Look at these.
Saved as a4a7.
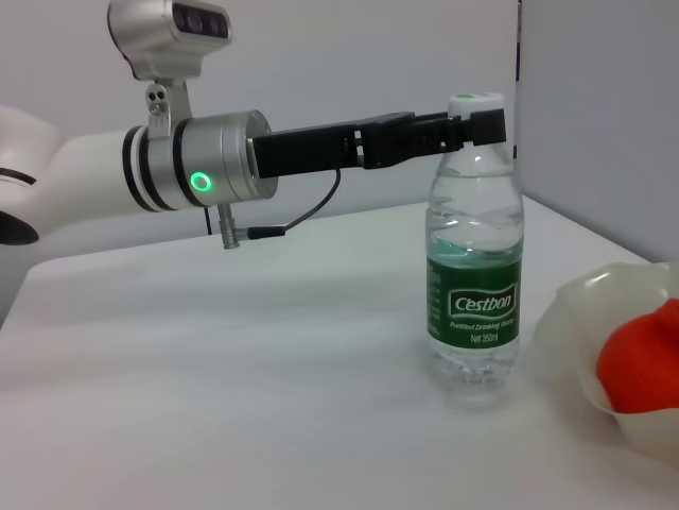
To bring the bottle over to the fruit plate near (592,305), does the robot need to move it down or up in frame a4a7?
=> Down.
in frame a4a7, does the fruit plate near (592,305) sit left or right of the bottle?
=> Right.
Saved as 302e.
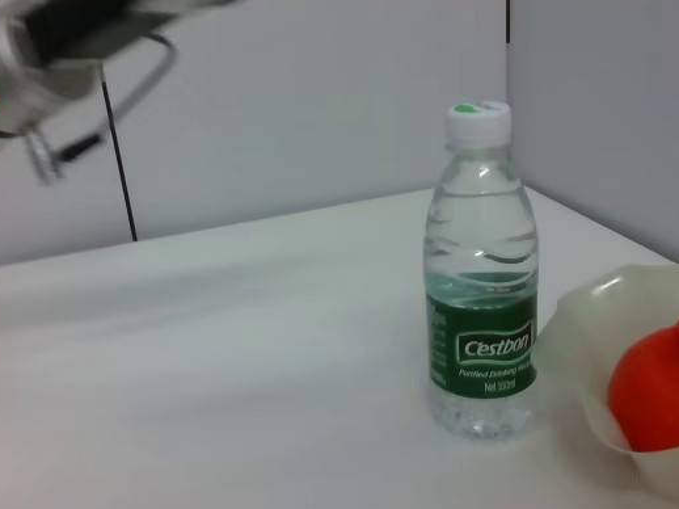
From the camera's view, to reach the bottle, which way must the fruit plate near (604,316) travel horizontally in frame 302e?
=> Left.
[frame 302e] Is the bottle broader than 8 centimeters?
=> No.
